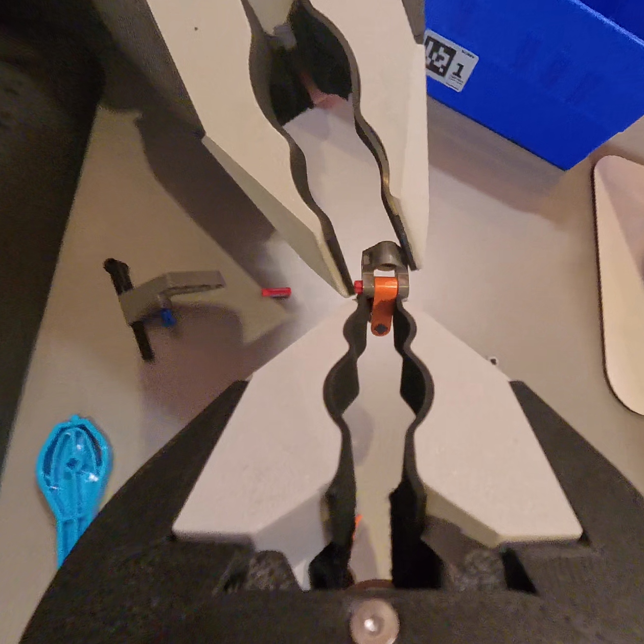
measured depth of the spot at (53, 415): 8.1 inches
how much farther the spot at (74, 54) is than the spot at (91, 345): 1.5 inches
the spot at (219, 217) distance from viewpoint: 10.0 inches
sensor-to-spot at (380, 434) distance: 8.9 inches
nearer of the spot at (129, 278) and the spot at (39, 486): the spot at (39, 486)
